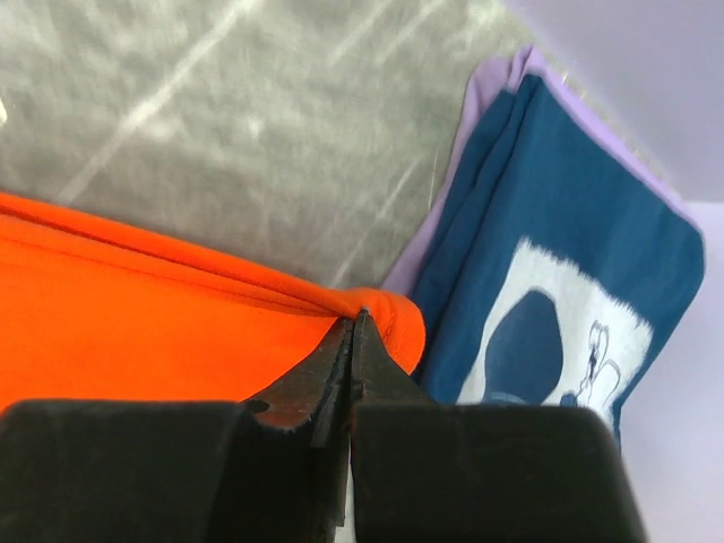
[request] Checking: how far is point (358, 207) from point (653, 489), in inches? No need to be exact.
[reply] approx 12 in
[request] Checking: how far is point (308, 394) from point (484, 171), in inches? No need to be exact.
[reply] approx 7 in
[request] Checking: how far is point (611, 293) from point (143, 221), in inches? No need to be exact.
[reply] approx 10 in
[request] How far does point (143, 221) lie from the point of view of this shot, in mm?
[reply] About 185 mm.
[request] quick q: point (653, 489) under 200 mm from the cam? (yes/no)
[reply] no
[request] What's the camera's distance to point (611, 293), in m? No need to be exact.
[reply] I'd say 0.28 m.
